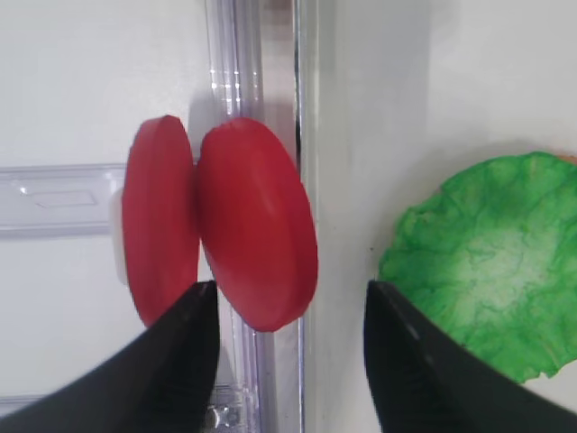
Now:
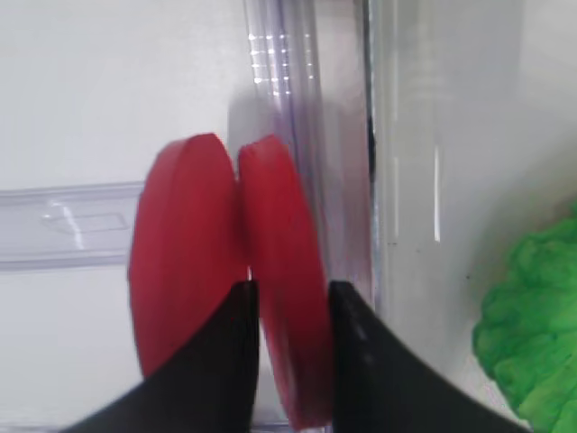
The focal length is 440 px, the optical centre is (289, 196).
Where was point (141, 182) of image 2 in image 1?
[111, 163]
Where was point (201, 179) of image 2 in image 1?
[172, 148]
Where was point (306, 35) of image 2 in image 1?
[253, 51]
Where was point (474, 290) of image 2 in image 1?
[376, 259]
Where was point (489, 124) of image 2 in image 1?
[384, 129]
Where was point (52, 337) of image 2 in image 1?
[13, 306]
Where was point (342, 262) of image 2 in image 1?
hidden
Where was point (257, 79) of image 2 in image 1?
[213, 85]
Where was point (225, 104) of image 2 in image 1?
[187, 102]
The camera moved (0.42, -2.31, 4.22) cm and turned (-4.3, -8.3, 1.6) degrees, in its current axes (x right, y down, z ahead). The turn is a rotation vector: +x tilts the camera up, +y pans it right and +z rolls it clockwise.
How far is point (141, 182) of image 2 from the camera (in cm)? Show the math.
Same point in image 1: (111, 163)
Lens distortion: small
Corrected for the turn = (111, 163) rotated by (4.3, 8.3, -1.6) degrees = (179, 136)
Shift in y = 136 - 182 = -46 px
Pixels from centre = 136 - 196 = -60 px
Depth = (focal length * move down - pixels from centre * move ahead) / shift = (440 * (-2.31) - (-60) * 4.22) / (-46) = (-1016.4 - (-253.2)) / (-46) = -763.2 / (-46) = 16.6 cm
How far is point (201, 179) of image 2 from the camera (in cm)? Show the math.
Same point in image 1: (172, 148)
Lens distortion: small
Corrected for the turn = (172, 148) rotated by (4.3, 8.3, -1.6) degrees = (236, 118)
Shift in y = 118 - 179 = -61 px
Pixels from centre = 118 - 196 = -78 px
Depth = (focal length * move down - pixels from centre * move ahead) / shift = (440 * (-2.31) - (-78) * 4.22) / (-61) = (-1016.4 - (-329.16)) / (-61) = -687.24 / (-61) = 11.3 cm
